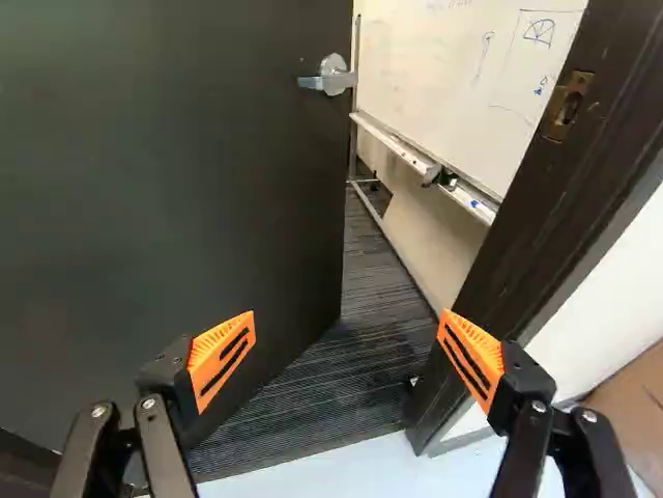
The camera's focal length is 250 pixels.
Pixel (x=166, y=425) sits 9.4 centimeters from the camera.
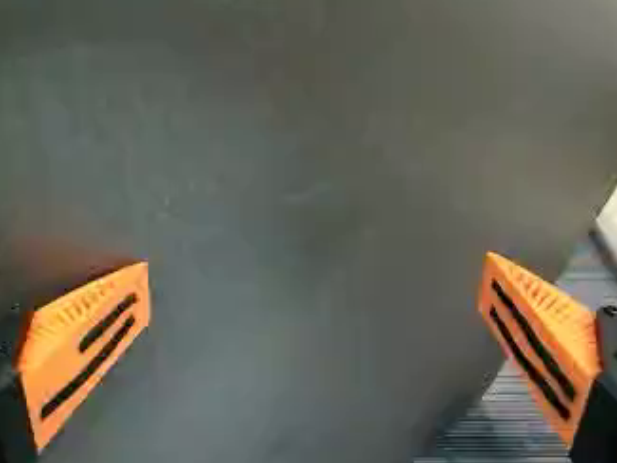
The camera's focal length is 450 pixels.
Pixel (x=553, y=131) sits 33.7 centimeters from the camera.
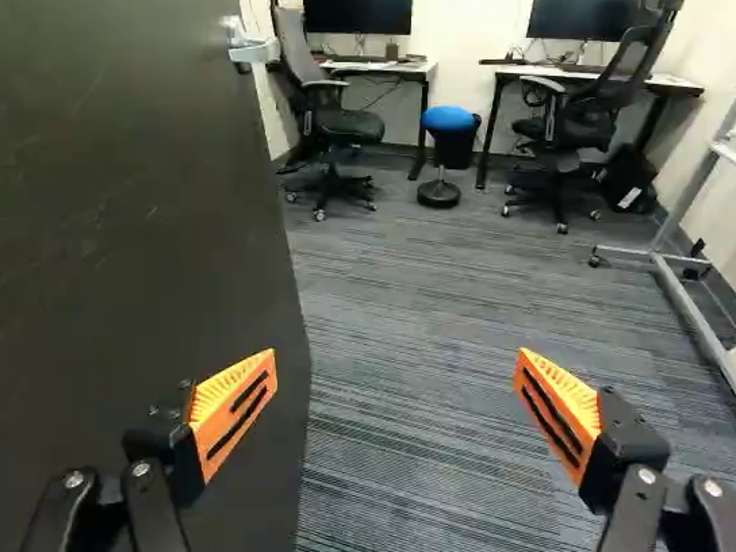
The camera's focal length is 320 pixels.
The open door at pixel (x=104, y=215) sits 26.0 centimeters from the camera.
